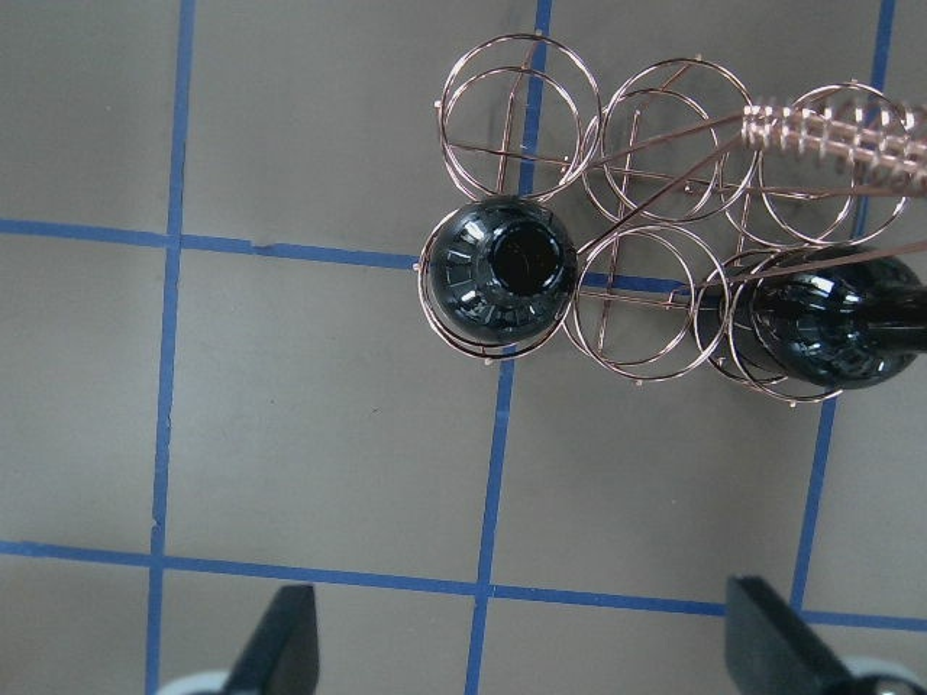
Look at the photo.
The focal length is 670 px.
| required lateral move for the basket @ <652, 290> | right |
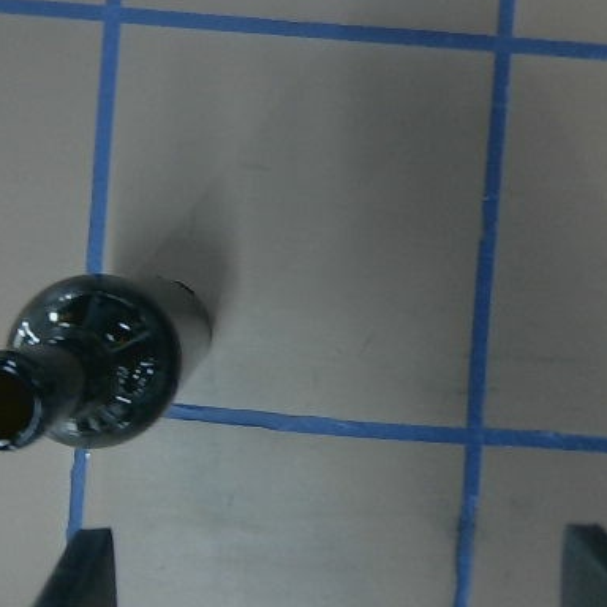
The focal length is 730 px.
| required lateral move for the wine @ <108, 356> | left |
